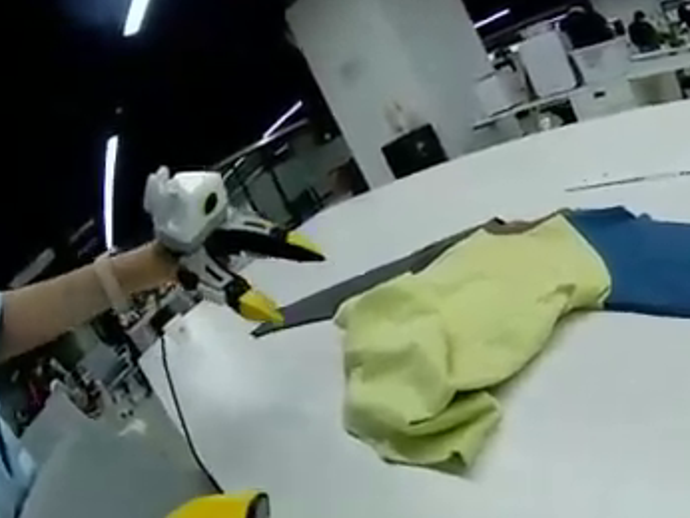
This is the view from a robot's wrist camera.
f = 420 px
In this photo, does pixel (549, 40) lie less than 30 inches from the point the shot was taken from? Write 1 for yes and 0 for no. 0
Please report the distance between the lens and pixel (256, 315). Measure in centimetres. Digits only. 39.5
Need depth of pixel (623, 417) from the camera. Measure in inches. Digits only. 6.9
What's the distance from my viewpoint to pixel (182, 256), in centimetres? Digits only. 42.2
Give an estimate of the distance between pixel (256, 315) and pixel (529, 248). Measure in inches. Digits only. 11.3
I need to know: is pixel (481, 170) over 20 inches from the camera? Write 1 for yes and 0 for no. 1
